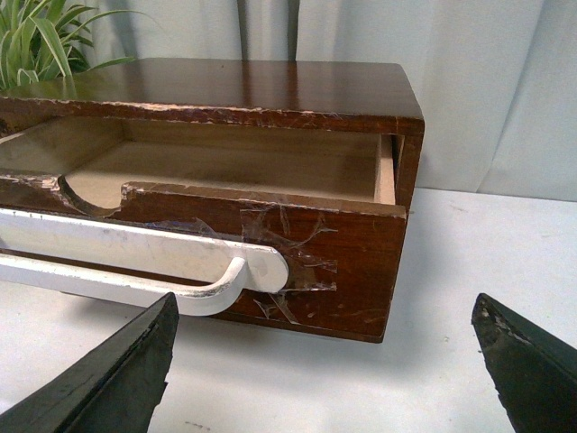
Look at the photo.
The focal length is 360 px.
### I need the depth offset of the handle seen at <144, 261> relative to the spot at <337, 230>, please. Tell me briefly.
About 1.3 inches further away.

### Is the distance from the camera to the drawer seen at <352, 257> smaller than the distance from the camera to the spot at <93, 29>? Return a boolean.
true

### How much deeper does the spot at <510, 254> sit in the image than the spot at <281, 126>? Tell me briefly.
The gap is 8.3 inches.

